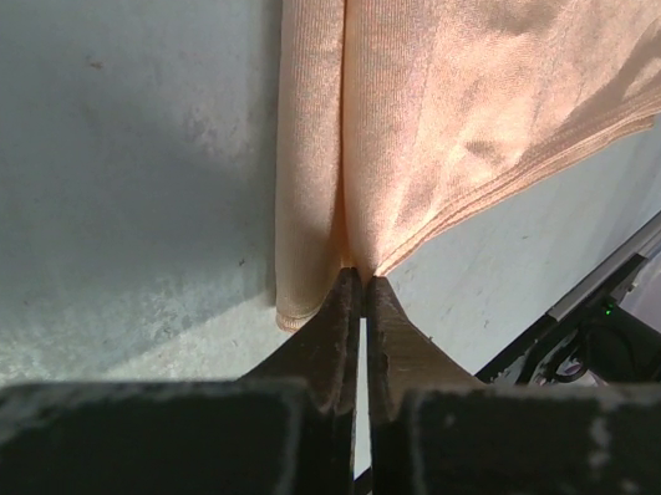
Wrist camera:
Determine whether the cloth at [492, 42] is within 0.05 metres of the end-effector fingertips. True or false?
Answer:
false
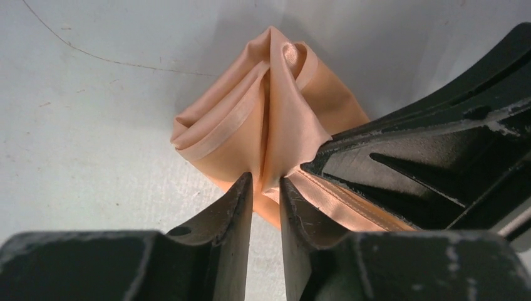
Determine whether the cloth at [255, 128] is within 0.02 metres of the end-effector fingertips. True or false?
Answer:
false
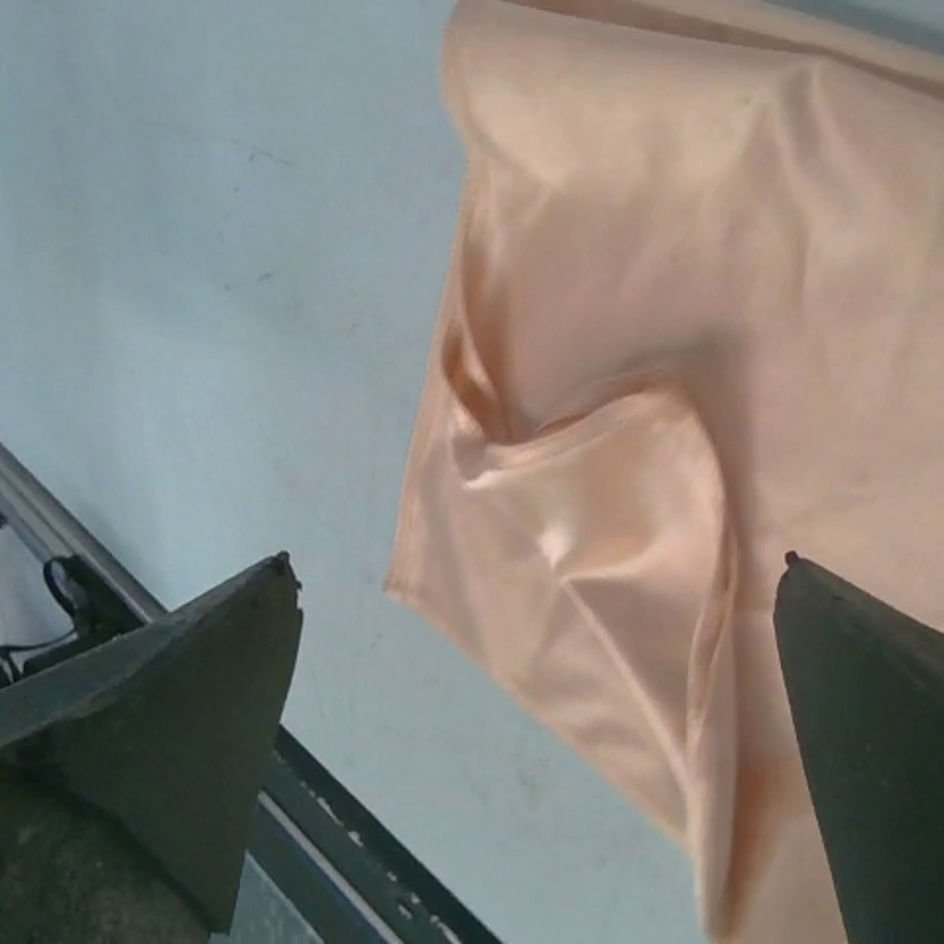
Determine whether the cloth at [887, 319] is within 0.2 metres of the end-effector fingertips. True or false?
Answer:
true
